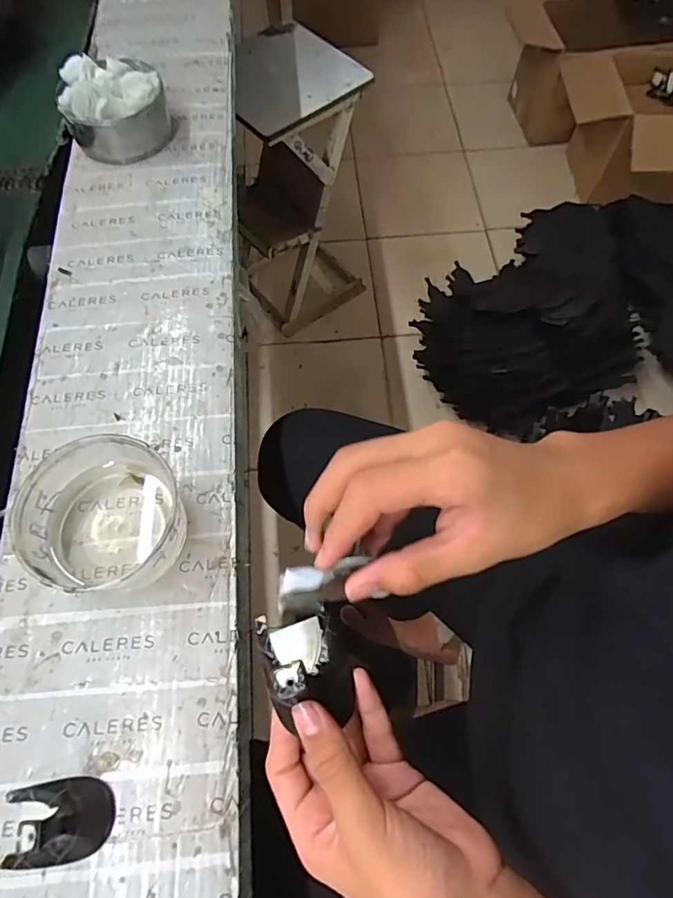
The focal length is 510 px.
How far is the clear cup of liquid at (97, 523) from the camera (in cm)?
40.5
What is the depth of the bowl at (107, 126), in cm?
60.5
